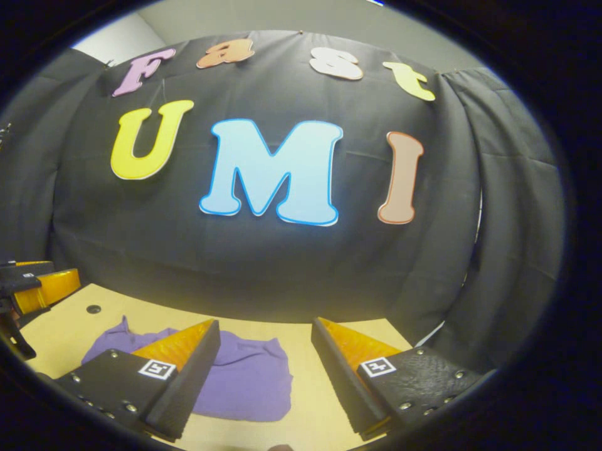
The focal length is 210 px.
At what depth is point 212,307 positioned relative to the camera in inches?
19.87

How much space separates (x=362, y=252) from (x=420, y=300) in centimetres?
33.2

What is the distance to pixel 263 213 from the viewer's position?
477 millimetres

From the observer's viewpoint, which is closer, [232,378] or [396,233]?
[232,378]

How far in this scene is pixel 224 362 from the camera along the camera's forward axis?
32.7 centimetres

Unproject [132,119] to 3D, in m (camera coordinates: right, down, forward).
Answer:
(-0.523, -0.411, 0.390)

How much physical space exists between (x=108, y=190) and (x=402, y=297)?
41.42 inches

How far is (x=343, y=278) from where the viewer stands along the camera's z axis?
1.786 feet

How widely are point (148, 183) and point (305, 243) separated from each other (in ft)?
1.562

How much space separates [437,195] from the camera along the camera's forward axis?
0.559 metres

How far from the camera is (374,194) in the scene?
0.516m

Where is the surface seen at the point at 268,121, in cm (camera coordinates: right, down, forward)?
(-7.4, -31.5, 46.8)

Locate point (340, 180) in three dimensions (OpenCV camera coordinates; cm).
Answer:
(10.4, -12.8, 49.6)

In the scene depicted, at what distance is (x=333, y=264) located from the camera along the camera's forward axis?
1.733 ft

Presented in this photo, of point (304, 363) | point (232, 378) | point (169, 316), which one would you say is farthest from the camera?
point (169, 316)

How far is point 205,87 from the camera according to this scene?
44.0cm

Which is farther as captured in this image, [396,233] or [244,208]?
[396,233]

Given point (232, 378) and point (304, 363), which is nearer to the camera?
point (232, 378)

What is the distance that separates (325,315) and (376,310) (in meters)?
0.184

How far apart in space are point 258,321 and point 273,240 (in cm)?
29.6

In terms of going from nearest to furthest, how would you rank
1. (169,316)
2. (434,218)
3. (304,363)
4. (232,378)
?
(232,378) → (304,363) → (169,316) → (434,218)

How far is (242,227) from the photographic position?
18.83 inches

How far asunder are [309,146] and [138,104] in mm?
610
